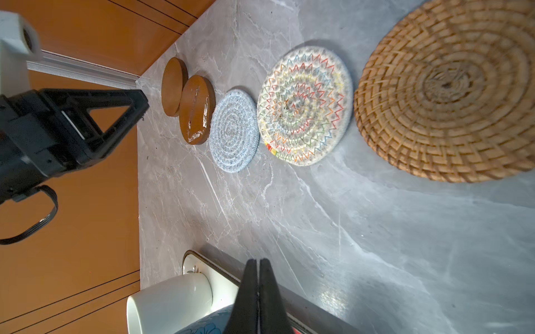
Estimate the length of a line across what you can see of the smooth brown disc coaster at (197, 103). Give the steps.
Actual span ≈ 10.6 cm
Edge pixels: (189, 143), (203, 77)
Span in the image = √((203 − 189)² + (143 − 77)²) = 67 px
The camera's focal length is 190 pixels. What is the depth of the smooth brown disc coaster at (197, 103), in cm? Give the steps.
Depth = focal length × actual span ÷ span in the image = 190 × 10.6 ÷ 67 = 30.1 cm
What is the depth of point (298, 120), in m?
0.185
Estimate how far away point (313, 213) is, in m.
0.182
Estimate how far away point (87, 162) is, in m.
0.184
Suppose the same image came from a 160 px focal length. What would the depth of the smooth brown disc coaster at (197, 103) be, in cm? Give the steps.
Depth = focal length × actual span ÷ span in the image = 160 × 10.6 ÷ 67 = 25.3 cm
